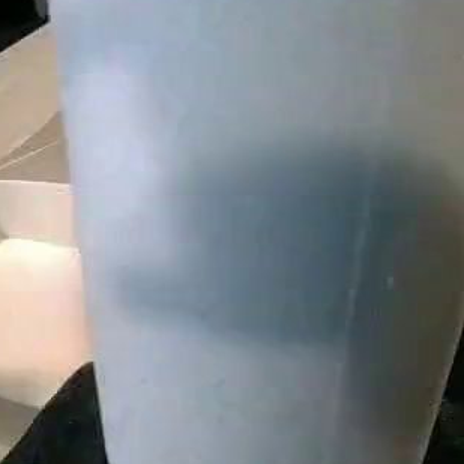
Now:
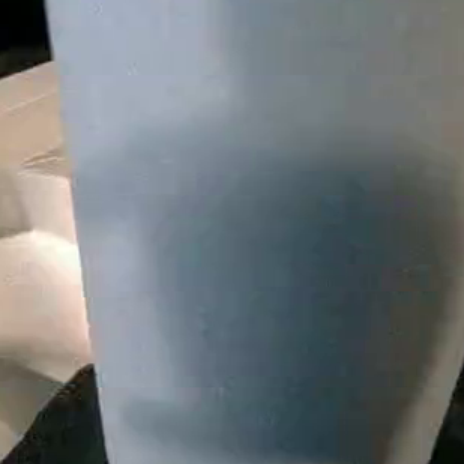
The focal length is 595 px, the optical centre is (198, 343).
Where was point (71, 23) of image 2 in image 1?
on the gripper
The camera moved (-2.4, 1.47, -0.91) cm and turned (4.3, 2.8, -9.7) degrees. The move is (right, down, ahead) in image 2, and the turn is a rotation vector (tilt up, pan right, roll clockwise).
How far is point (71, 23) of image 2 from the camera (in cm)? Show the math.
Match in image 1: it moves with the camera, so can't triangulate
Estimated depth ≈ 4.6 cm
